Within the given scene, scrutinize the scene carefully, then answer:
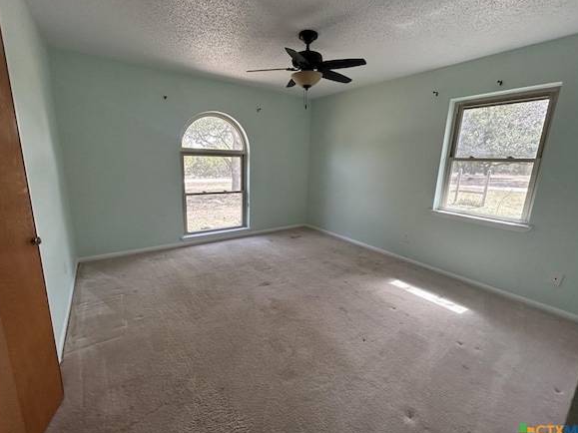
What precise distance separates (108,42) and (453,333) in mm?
4276

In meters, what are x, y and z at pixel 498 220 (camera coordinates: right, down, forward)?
(2.30, 0.05, 2.86)

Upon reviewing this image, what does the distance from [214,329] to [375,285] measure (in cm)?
181

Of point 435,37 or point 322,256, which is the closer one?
point 435,37

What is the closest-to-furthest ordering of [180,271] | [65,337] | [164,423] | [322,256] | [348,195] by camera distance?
[164,423], [65,337], [180,271], [322,256], [348,195]

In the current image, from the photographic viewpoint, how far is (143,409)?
56.6 inches

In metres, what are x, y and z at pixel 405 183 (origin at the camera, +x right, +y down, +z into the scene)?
(1.63, -0.47, 3.64)

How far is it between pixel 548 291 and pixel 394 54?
2.85 meters

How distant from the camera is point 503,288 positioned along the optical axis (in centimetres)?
286

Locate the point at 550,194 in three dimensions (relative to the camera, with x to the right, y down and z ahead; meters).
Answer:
(2.48, -0.21, 2.47)

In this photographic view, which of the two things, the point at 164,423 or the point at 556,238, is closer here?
the point at 164,423

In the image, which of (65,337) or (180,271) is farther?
(180,271)

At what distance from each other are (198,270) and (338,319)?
5.92 ft

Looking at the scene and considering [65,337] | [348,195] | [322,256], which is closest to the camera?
[65,337]

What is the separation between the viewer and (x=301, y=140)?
5.01 m

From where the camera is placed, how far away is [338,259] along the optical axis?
3.70 meters

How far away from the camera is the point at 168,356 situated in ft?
5.98

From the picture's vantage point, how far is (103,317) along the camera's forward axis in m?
2.23

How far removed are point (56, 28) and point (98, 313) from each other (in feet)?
8.64

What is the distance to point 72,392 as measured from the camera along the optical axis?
1.53 metres

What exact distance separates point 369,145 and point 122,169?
140 inches

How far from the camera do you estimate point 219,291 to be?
271 centimetres

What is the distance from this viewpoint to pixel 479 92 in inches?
112
